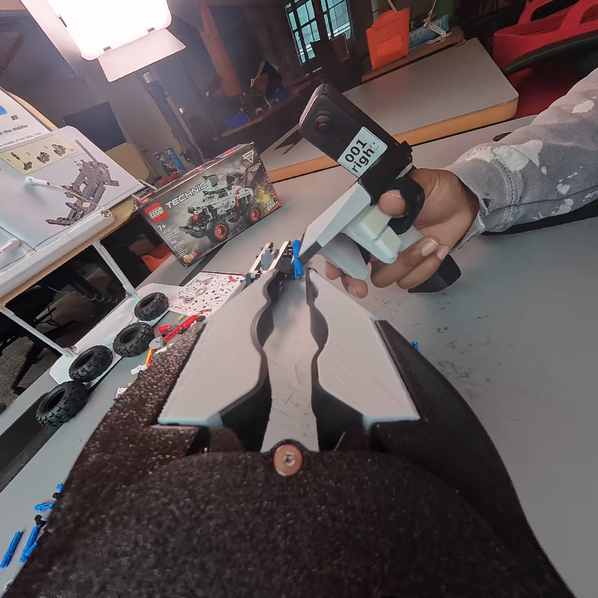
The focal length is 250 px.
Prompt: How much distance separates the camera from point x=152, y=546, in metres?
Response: Maybe 0.041 metres.

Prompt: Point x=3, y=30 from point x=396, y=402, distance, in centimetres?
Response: My estimate is 502.6 centimetres.

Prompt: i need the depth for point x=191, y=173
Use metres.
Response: About 0.505 metres.

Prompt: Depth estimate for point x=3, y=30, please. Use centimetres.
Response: Approximately 267.8 centimetres.

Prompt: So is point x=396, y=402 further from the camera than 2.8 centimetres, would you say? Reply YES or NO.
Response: YES

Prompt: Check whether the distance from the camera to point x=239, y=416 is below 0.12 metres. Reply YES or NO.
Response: YES

